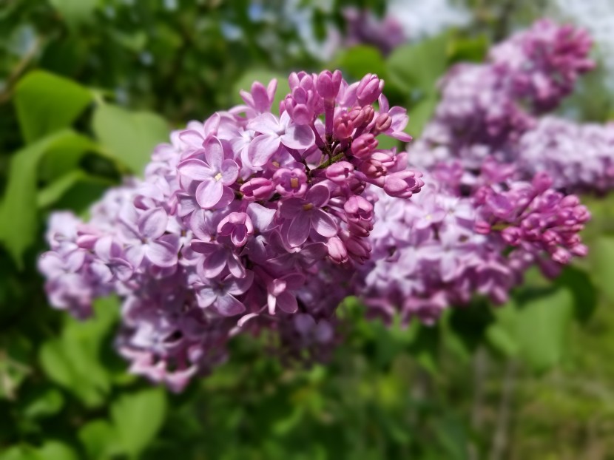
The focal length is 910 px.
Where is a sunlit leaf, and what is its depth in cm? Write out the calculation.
Position in the image: (48, 103)
Endpoints: (17, 116), (86, 88)
Size in pixels = √((86 - 17)² + (116 - 88)²) = 74 px
Physical size ≈ 2.9 cm
Distance = focal length · physical size / size in pixels = 910 · 2.9 / 74 = 35.7 cm
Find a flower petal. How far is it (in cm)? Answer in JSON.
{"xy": [195, 169], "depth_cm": 22.7}
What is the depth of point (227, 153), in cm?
22.9
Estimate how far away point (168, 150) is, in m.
0.254
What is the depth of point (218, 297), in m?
0.236
